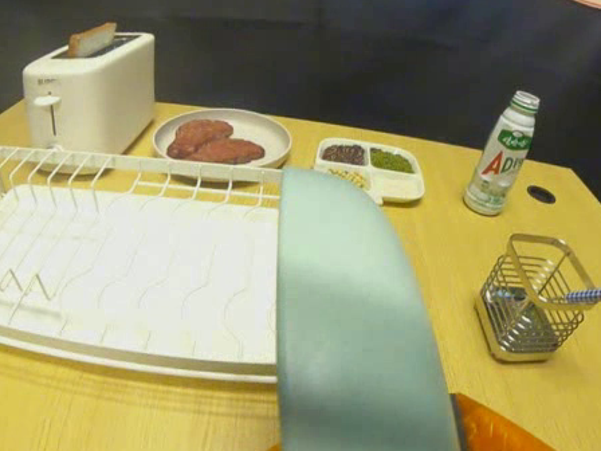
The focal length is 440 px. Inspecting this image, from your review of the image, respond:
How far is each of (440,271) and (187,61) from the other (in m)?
0.708

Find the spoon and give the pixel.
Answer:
(600, 294)

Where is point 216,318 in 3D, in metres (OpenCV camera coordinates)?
(-0.081, 0.096, 0.394)

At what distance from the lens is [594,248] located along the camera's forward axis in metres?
0.557

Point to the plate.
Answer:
(358,375)

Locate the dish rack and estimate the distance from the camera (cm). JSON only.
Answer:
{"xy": [85, 266], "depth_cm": 42.8}

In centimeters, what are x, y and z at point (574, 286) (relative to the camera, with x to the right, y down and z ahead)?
(34.1, 9.1, 47.1)

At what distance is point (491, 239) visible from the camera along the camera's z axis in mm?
559

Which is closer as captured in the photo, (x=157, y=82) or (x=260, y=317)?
(x=260, y=317)

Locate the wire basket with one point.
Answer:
(525, 306)

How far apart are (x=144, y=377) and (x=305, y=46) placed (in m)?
0.755

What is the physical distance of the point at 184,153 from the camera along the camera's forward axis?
2.024 ft

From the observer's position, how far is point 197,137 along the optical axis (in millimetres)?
655

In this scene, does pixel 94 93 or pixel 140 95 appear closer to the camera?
pixel 94 93

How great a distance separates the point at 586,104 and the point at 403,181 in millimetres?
611

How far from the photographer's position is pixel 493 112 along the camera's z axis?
89.0cm

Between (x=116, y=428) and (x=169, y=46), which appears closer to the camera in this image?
(x=116, y=428)

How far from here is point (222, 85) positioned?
0.881 meters

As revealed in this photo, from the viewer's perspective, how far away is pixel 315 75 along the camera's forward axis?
86.6 cm

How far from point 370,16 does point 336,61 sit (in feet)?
0.417

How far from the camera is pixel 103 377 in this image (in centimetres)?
32.4
